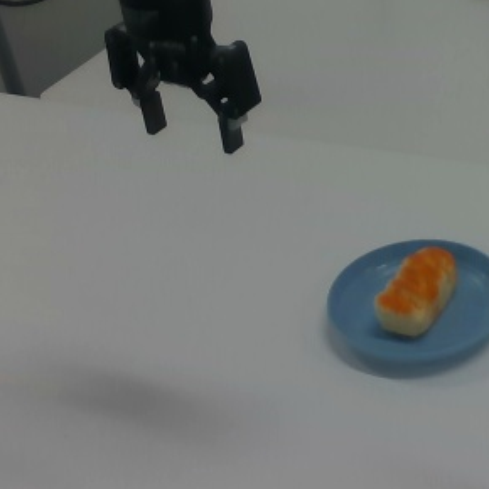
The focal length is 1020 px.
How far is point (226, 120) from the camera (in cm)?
89.7
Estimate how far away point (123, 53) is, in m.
0.93
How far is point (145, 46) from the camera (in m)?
0.90
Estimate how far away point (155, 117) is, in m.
0.96
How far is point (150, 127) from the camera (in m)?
0.95
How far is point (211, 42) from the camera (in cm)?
87.5
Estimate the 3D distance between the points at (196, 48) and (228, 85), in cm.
4.1
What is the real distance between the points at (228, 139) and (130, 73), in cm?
12.3
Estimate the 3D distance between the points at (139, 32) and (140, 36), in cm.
0.3
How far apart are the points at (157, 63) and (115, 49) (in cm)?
5.3
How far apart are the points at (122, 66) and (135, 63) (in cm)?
1.9
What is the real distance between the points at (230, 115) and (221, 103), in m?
0.01
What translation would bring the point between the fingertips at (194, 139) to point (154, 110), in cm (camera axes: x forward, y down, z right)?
1.0, -2.7, -3.9
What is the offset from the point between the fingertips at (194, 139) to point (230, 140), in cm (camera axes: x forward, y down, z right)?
-3.6, 0.4, 3.7
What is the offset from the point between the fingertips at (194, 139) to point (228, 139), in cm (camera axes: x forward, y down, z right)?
-3.8, 0.2, 3.6
